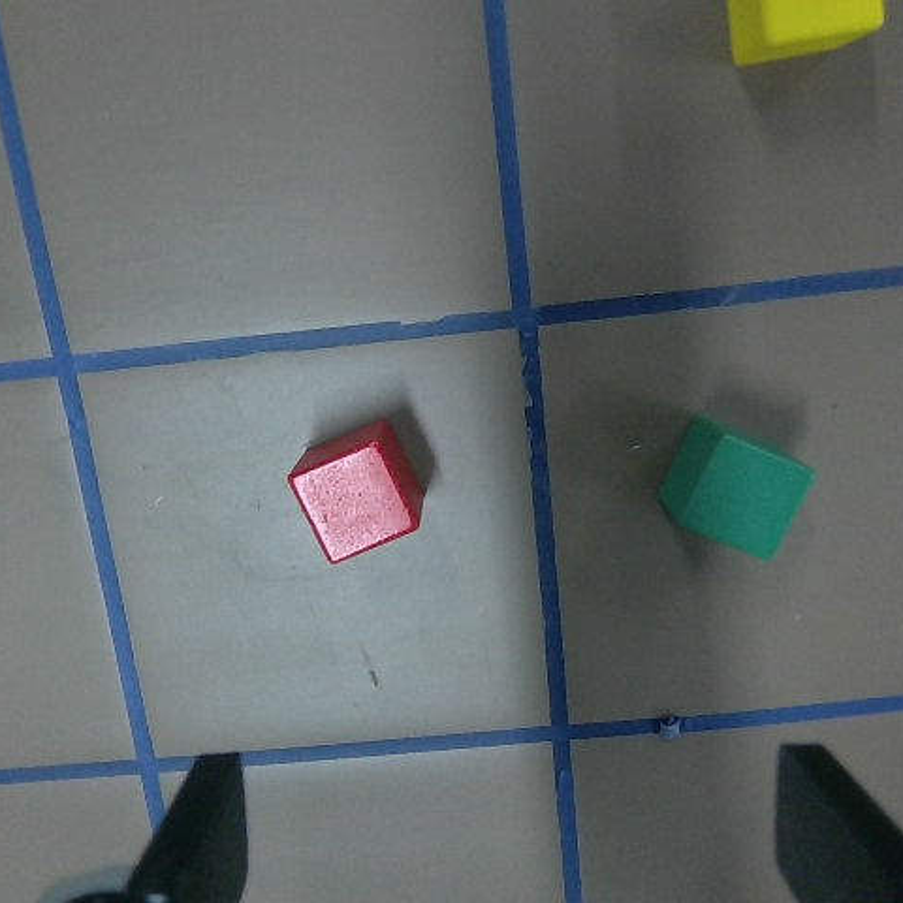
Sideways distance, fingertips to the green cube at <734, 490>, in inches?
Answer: Should be 5.2 inches right.
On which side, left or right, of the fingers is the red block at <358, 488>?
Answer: Pretty sure it's left.
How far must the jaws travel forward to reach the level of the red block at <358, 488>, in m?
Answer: Looks like 0.259 metres.
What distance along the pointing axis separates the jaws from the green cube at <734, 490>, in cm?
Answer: Estimated 26.0 centimetres.
